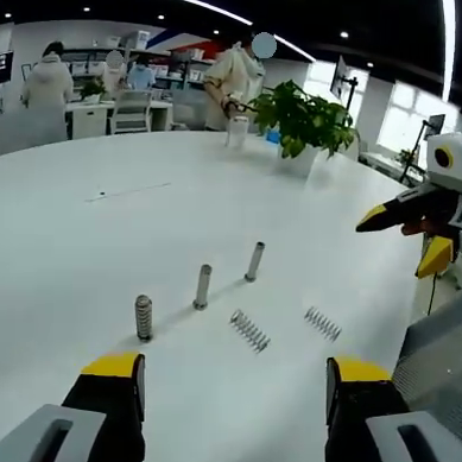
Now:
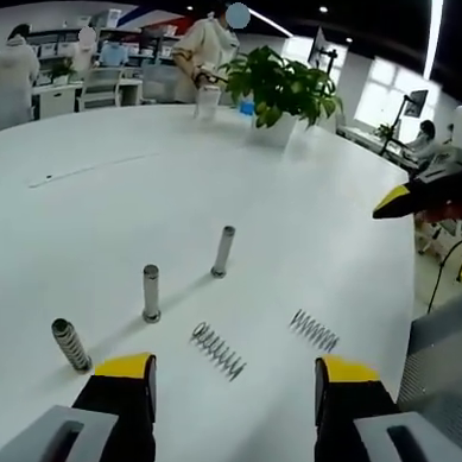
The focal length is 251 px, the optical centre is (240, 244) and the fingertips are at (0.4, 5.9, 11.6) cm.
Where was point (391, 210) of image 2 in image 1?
[372, 225]
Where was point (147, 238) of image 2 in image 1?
[188, 249]
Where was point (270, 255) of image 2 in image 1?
[291, 267]
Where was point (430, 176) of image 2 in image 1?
[406, 196]
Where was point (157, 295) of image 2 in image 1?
[207, 288]
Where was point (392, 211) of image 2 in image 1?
[373, 226]
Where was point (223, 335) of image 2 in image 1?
[254, 322]
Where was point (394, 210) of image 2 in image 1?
[375, 225]
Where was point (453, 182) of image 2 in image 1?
[425, 200]
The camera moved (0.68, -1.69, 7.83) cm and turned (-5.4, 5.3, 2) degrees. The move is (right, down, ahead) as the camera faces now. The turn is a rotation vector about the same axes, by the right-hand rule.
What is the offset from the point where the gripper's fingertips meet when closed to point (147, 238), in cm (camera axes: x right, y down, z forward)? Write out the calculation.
In image 1: (188, 249)
Lens distortion: too large to triangulate
Depth ≈ 28.6 cm
Right of the camera ≈ -11.1 cm
Down from the camera ≈ -0.7 cm
From the fingertips = (right, down, depth) - fingertips = (-11.1, -0.7, 28.6) - (0.4, 5.9, 11.6) = (-11.5, -6.6, 17.0) cm
Would the fingertips close on that exact spot? no
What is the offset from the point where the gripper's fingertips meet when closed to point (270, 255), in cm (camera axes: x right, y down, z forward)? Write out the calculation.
In image 1: (291, 267)
Lens distortion: too large to triangulate
Depth ≈ 31.6 cm
Right of the camera = (x - centre x) * depth / focal length = (270 - 240) * 31.6 / 251 = 3.8 cm
Down from the camera = (y - centre y) * depth / focal length = (255 - 244) * 31.6 / 251 = 1.4 cm
From the fingertips = (right, down, depth) - fingertips = (3.8, 1.4, 31.6) - (0.4, 5.9, 11.6) = (3.4, -4.5, 20.0) cm
Would the fingertips close on that exact spot? no
